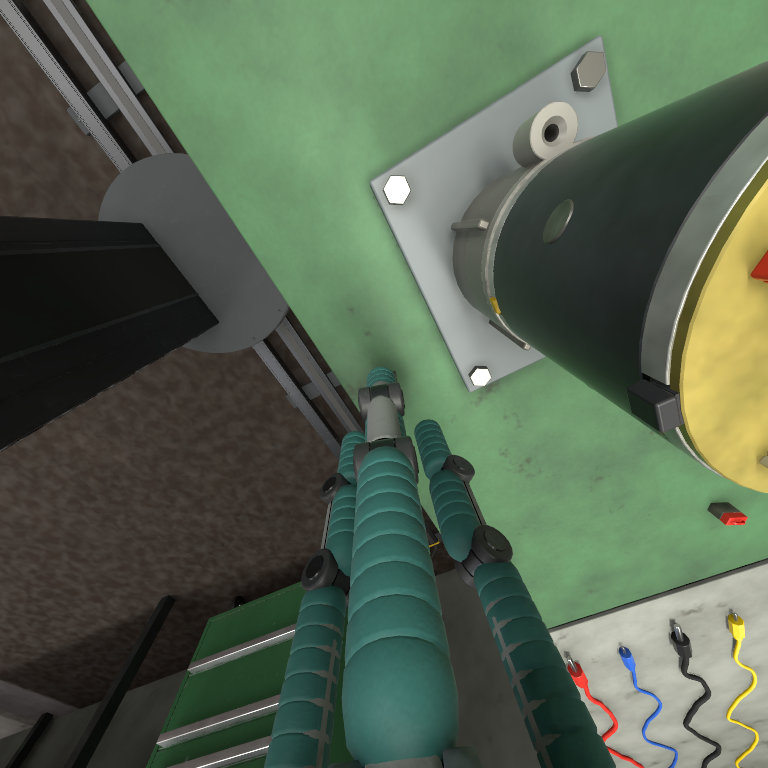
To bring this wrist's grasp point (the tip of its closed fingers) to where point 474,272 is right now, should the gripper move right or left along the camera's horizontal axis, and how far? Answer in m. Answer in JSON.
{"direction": "right", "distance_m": 0.039}

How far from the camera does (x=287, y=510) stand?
141.0 cm

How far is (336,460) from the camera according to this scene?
4.282 feet

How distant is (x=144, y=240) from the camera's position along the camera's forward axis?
27.12 inches

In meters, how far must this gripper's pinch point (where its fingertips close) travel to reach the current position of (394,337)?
0.07

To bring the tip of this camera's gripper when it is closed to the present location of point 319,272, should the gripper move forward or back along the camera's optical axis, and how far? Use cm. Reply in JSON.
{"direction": "forward", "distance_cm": 2.2}

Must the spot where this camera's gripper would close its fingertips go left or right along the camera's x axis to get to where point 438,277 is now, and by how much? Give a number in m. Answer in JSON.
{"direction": "right", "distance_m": 0.029}

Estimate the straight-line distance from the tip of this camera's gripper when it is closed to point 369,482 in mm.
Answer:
97

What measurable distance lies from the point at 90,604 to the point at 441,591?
178.2 cm

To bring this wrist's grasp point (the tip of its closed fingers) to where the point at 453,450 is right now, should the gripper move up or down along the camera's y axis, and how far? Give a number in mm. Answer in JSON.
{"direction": "down", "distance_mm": 28}

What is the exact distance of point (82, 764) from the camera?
3.678 ft

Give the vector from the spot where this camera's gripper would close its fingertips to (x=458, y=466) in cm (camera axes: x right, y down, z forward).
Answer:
(3.2, 1.3, -2.5)

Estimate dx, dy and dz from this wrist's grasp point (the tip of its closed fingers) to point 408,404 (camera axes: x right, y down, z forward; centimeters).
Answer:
(1.5, -1.0, 6.3)

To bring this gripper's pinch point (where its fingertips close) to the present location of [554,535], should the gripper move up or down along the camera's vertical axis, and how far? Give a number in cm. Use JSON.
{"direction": "down", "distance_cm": 11.8}

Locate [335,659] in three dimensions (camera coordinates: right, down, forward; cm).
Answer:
(-1.5, 8.3, 9.6)

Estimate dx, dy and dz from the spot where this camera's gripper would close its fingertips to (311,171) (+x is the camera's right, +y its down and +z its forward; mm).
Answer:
(-42, -141, 0)

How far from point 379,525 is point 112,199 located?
0.95 meters

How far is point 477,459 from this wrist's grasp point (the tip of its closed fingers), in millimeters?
119

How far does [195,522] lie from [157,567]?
0.38m

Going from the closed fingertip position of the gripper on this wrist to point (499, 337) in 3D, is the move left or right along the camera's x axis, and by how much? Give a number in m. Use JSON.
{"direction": "right", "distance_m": 0.072}
